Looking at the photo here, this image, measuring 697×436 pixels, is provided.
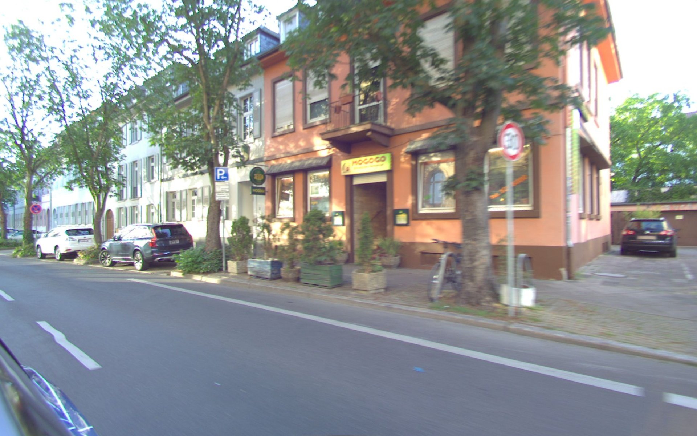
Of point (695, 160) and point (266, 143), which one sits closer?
point (266, 143)

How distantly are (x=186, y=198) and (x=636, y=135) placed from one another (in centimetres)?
3555

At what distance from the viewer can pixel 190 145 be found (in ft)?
35.1

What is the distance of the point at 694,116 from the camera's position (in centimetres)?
3039

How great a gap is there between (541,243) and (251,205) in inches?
517

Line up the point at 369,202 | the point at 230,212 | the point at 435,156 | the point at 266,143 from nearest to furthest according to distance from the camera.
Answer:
the point at 435,156, the point at 369,202, the point at 266,143, the point at 230,212

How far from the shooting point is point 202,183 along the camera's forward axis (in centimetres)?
1934

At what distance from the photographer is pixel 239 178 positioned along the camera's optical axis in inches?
670

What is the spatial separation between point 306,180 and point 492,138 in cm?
882

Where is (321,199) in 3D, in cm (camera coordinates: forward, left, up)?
(1383, 85, 64)

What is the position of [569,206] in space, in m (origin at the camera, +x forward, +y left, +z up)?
(8.46, -5.30, 0.23)

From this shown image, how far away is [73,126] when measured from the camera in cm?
1632

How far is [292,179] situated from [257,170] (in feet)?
4.96

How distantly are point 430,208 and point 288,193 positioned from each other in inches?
284

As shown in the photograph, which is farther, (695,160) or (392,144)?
(695,160)

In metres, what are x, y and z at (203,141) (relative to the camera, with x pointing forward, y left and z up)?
(10.37, 3.99, 2.09)

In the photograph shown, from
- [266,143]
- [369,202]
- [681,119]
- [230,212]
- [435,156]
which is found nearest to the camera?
[435,156]

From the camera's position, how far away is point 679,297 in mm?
6507

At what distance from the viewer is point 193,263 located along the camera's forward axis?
1156 centimetres

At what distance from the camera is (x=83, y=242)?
1875 centimetres

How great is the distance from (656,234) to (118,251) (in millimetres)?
20821

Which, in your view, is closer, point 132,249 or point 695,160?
point 132,249

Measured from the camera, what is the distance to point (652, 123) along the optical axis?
104 feet
